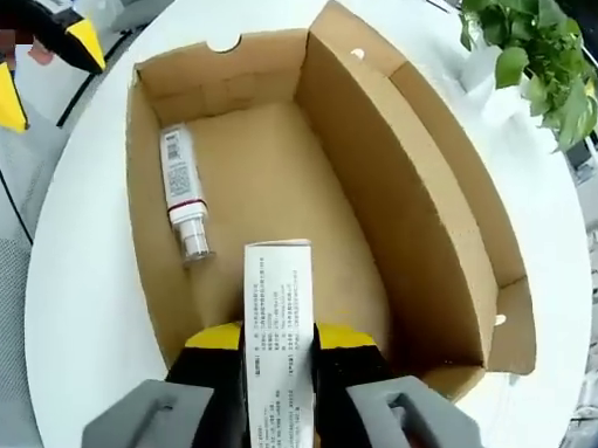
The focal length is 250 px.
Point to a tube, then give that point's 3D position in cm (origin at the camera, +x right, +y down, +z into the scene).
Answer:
[183, 191], at (-8.4, -2.4, 16.5)

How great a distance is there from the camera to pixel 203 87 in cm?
18.1

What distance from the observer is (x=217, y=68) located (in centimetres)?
16.8

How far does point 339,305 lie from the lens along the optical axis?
185 millimetres

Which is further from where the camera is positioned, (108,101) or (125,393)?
(108,101)

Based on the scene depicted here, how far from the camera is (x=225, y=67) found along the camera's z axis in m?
0.171

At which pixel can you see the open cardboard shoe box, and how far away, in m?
(419, 232), 0.143 m

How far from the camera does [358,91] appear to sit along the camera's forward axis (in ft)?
0.498

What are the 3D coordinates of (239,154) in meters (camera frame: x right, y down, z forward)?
(-0.054, -0.063, 0.213)

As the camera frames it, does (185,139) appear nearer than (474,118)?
Yes

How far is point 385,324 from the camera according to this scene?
7.29 inches

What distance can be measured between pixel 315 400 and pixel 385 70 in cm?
33.1

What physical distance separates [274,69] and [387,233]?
0.174m

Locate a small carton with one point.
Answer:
(279,349)

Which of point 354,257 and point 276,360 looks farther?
point 354,257

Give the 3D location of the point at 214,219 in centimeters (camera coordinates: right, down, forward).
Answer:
(-6.8, -0.4, 19.1)

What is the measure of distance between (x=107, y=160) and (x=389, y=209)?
0.270 metres

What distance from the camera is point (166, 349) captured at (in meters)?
0.087

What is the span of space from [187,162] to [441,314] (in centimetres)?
21.5

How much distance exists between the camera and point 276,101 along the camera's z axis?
0.239 m
